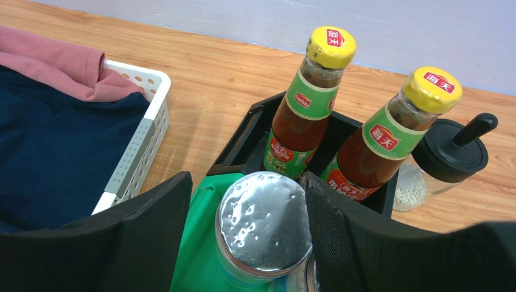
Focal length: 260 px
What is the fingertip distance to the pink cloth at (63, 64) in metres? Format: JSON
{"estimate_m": 0.263}

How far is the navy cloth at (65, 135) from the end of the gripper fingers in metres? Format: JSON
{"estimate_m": 0.223}

